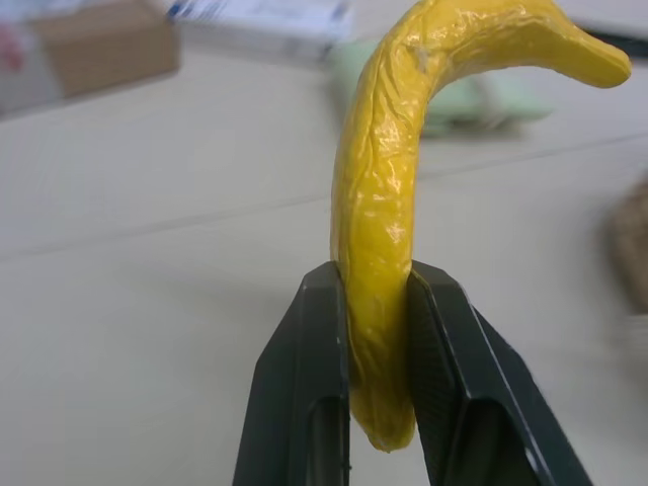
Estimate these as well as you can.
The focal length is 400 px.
Tell me the distance between the spot at [376, 135] and the spot at [333, 354].
A. 11.8 centimetres
B. 4.9 centimetres
C. 7.6 centimetres
D. 18.4 centimetres
Answer: B.
Tell me the distance between the spot at [405, 48] and the spot at [357, 216].
A. 1.1 centimetres
B. 4.3 centimetres
C. 2.2 centimetres
Answer: B.
Tell me the distance between the spot at [434, 28] and the spot at [389, 56].
Answer: 1.4 centimetres
Where along the depth axis is the spot at [389, 56], counting from the camera?
A. 9.2 centimetres
B. 19.1 centimetres
Answer: A.
What's the z-distance of the spot at [333, 354] from the camera?
A. 4.3 centimetres
B. 6.1 centimetres
Answer: B.
